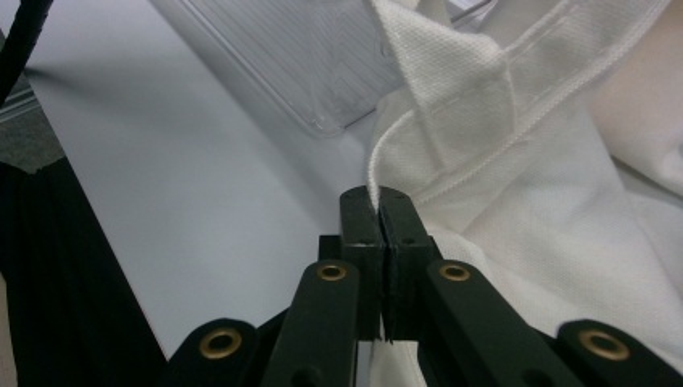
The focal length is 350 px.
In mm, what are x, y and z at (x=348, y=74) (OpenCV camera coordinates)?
(5, -71, 210)

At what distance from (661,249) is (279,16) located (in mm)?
248

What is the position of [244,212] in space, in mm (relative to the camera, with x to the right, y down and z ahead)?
(-45, 9, 163)

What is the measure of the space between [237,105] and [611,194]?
0.193 metres

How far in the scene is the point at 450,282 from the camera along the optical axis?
0.067 metres

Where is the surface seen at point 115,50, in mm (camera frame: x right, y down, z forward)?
(-142, -89, 218)

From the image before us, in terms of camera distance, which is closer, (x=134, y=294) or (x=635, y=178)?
(x=134, y=294)

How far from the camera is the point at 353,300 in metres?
0.063

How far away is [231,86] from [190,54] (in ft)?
0.134

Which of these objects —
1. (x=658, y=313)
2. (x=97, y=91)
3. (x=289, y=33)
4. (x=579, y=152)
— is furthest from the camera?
(x=289, y=33)

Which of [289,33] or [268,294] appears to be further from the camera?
[289,33]

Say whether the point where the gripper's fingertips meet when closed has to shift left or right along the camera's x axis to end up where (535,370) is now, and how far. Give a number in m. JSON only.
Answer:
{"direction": "right", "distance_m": 0.018}

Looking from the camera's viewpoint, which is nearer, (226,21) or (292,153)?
(292,153)

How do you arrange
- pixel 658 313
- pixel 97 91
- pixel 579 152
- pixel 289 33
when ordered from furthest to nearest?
1. pixel 289 33
2. pixel 97 91
3. pixel 579 152
4. pixel 658 313

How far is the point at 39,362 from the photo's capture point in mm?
191

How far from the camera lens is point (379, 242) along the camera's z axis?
8.2 centimetres

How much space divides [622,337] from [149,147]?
0.197 metres

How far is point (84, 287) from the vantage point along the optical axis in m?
0.218

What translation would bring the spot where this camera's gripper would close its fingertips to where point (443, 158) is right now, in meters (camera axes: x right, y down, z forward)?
(0.026, -0.018, 0.005)

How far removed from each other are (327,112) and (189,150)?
0.076 m

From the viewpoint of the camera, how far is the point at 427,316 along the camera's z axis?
0.070 metres

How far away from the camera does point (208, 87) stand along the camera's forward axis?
203mm

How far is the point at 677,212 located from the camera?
0.161 metres

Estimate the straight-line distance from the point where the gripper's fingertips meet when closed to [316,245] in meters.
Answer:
0.050

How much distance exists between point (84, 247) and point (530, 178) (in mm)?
272

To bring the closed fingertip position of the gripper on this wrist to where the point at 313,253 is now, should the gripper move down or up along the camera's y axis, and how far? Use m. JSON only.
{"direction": "down", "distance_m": 0.020}

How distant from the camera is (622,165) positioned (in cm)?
17.3
